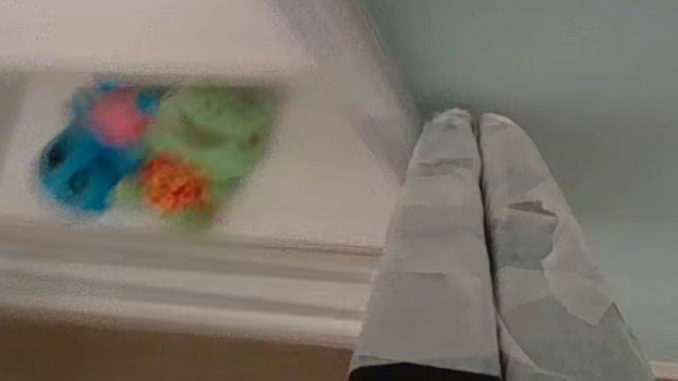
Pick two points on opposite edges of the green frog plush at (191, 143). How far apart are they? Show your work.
Real size ≈ 14.1 cm
Edge pixels: (149, 124), (250, 171)
Size in pixels = √((250 − 149)² + (171 − 124)²) = 111 px
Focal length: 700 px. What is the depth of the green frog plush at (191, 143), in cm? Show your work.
Distance from the camera = focal length × real size / size in pixels = 700 × 14.1 / 111 = 88.9 cm
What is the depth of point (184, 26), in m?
0.38
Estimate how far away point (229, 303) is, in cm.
85.4
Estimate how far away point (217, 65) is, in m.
0.37
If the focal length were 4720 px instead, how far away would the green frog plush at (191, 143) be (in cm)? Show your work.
Distance from the camera = focal length × real size / size in pixels = 4720 × 14.1 / 111 = 599.6 cm
